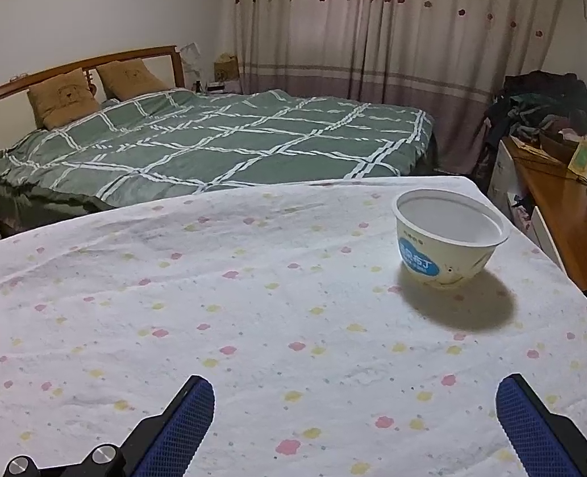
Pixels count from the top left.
Q1. Guess how far the spot at (249, 72) is from the lens. Report lengths in centimetres. Leave out the unit.
A1. 304

Q2. Guess how far the spot at (545, 123) is from the lens. Report lengths in centimetres. Leave out the unit.
A2. 156

Q3. Guess how far the spot at (175, 210) is from the lens. Report lengths in centimetres. Leave out the unit.
A3. 31

Q4. Guess how far the spot at (512, 54) is from the lens. Report lengths in centimetres. Leave out the unit.
A4. 213

Q5. Guess how far the spot at (219, 272) is from the lens. Report lengths in centimetres. Leave out the unit.
A5. 26

Q6. Guess how far the spot at (216, 91) is from the lens. Report lengths in centimetres. Leave out the unit.
A6. 309

Q7. Does the spot at (281, 254) fall at a range of less than 20 centimeters from the camera? (yes/no)
A7. No.

Q8. For the log: distance between the spot at (512, 54) and the spot at (175, 210), in centimetres? Leave out the unit.
A8. 297

